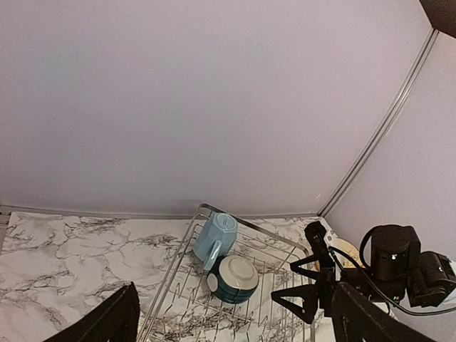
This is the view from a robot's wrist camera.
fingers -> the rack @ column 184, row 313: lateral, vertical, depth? The rack @ column 184, row 313 is 101 mm left, 351 mm down and 214 mm forward.
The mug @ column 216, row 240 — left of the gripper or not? Yes.
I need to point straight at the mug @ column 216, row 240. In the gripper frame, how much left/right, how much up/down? The alignment correction needed for the mug @ column 216, row 240 in the gripper frame is 37 mm left and 245 mm down.
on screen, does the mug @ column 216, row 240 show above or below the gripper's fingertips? In the image, the mug @ column 216, row 240 is above the gripper's fingertips.
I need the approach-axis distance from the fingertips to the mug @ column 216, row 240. About 333 mm, forward only.
